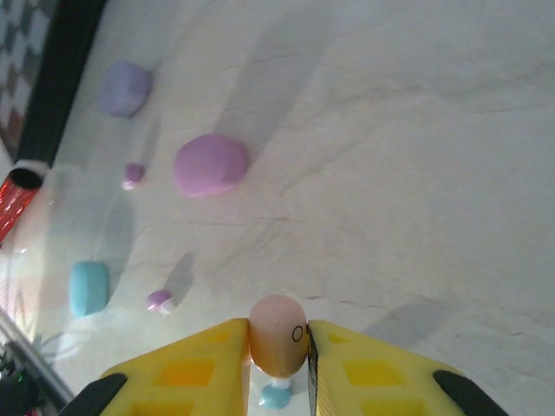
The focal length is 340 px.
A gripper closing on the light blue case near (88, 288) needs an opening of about 0.04 m.
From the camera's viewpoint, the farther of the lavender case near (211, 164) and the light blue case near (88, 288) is the light blue case.
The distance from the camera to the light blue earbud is 0.22 m.
